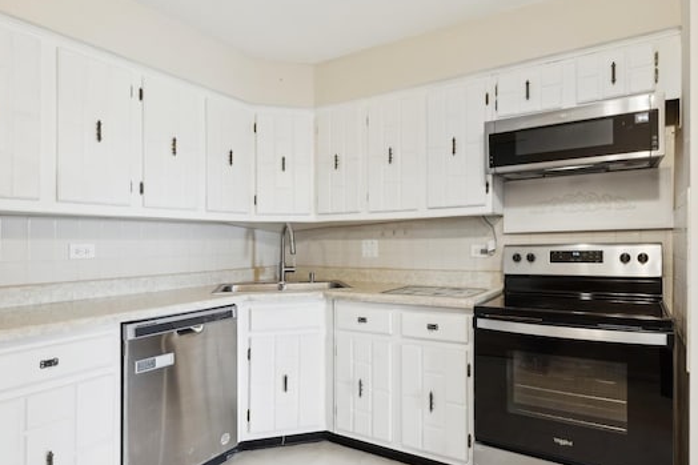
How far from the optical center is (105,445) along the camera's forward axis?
1.82 m

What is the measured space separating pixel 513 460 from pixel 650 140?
1.56 meters

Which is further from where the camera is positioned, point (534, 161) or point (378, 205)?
point (378, 205)

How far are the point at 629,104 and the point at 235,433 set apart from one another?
263 centimetres

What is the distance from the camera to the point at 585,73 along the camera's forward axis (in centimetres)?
210

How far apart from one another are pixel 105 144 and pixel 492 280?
2.25m

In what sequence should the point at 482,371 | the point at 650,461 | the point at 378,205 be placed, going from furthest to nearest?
the point at 378,205 → the point at 482,371 → the point at 650,461

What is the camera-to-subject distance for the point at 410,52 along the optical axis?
2649mm

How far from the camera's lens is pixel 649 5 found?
76.4 inches

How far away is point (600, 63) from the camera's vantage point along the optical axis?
2062 millimetres

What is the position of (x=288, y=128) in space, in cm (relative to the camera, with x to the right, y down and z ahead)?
(-41, -72, 300)

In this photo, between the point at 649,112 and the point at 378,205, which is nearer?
the point at 649,112

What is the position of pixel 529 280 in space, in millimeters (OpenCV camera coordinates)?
(1054, 280, 2406)

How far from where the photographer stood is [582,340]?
1.71 metres

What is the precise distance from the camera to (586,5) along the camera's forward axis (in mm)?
2096

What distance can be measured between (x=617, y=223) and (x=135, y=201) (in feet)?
8.40

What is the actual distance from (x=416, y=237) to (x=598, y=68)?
56.3 inches

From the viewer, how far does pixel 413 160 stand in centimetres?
261

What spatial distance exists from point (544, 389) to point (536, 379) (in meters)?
0.05

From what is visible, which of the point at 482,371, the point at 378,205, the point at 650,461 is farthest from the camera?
the point at 378,205

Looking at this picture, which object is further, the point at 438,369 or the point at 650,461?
the point at 438,369

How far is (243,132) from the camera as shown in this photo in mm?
2884

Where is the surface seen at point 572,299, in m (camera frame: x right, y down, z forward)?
(1.20, 0.36, 2.20)
